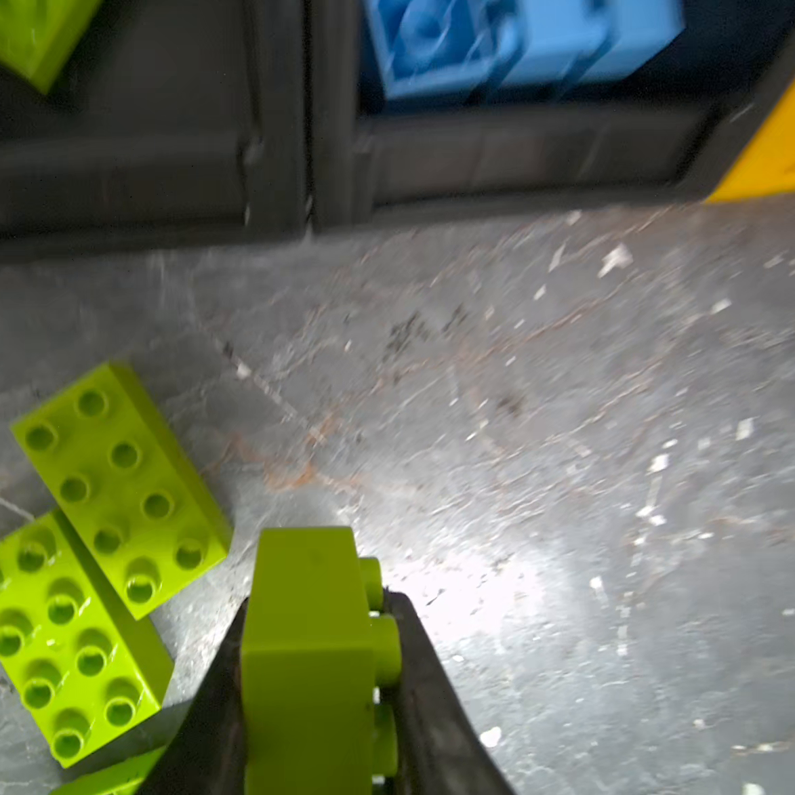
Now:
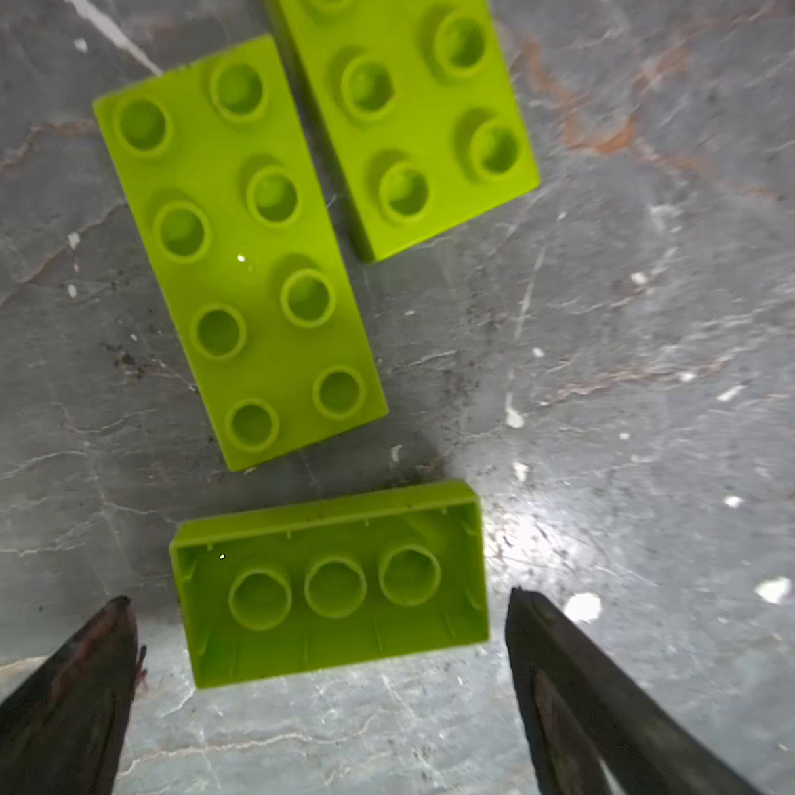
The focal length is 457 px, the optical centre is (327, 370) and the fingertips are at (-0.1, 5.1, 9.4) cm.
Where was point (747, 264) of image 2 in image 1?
[409, 530]
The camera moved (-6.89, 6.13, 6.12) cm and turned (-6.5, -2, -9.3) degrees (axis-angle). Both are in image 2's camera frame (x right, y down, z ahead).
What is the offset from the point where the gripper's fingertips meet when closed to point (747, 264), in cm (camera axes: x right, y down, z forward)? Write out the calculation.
In image 1: (409, 530)
Lens distortion: small
Without the rotation = (409, 530) rotated by (6.5, 2, 9.3) degrees = (400, 487)
Shift in x = 400 - 747 = -347 px
Pixels from centre = 400 - 327 = 73 px
Depth = (focal length × move right - pixels from centre × move ahead) / shift = (457 × (-6.89) - 73 × 6.12) / (-347) = (-3148.73 - 446.76) / (-347) = -3595.49 / (-347) = 10.4 cm
Right of the camera ≈ 9.6 cm
Down from the camera ≈ -2.2 cm
Offset = (right, down, depth) - fingertips = (9.6, -2.2, 10.4) - (-0.1, 5.1, 9.4) = (9.7, -7.3, 1.0) cm
Between the fingers? no
